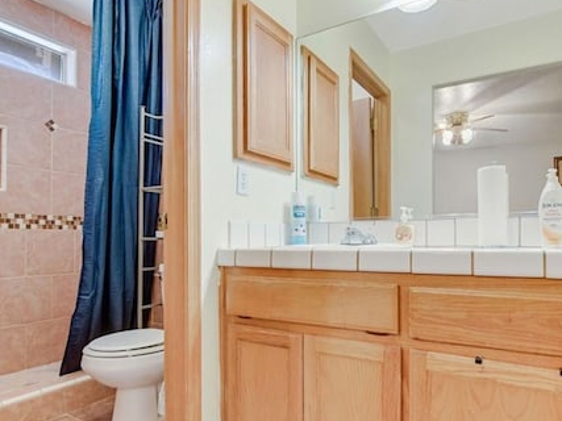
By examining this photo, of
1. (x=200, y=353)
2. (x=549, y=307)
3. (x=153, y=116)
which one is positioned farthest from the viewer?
(x=153, y=116)

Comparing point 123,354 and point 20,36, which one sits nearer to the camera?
point 123,354

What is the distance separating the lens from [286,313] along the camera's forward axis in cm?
125

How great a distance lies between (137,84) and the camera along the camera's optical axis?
7.77ft

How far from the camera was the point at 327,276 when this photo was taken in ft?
3.84

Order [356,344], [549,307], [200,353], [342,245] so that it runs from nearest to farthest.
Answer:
1. [549,307]
2. [356,344]
3. [200,353]
4. [342,245]

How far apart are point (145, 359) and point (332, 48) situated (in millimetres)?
1628

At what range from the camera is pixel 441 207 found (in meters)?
1.50

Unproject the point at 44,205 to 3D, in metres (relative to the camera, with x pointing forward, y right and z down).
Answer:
(2.57, -1.46, -0.02)

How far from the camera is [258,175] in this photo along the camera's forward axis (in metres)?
1.61

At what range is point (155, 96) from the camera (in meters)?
2.50

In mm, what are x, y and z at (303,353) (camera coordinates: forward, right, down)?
(1213, 75, 453)

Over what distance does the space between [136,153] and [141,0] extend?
2.99 feet

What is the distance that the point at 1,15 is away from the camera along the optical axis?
8.02 ft

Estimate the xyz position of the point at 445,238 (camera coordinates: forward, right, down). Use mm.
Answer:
(1472, 652, 113)

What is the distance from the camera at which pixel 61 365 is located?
7.65ft

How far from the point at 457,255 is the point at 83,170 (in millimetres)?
2570

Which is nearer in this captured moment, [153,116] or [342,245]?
[342,245]

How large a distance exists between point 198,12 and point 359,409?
138 cm

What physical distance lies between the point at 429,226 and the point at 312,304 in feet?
2.10

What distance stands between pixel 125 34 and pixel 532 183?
7.35 feet

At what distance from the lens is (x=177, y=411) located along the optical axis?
1.31 meters
